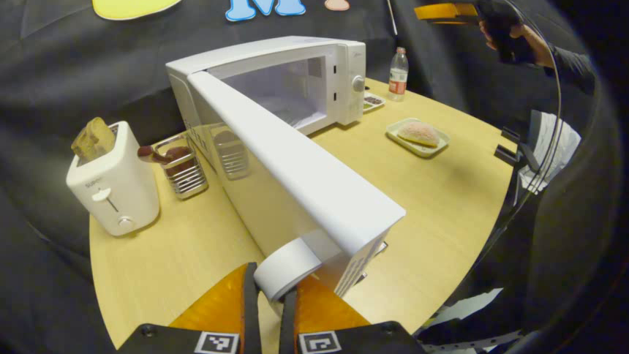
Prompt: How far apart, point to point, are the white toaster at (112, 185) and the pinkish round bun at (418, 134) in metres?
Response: 0.691 m

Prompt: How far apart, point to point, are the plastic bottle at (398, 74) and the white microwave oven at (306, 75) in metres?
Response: 0.384 m

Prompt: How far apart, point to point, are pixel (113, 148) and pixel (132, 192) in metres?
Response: 0.121 m

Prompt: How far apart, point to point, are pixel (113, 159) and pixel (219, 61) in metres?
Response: 0.264 m

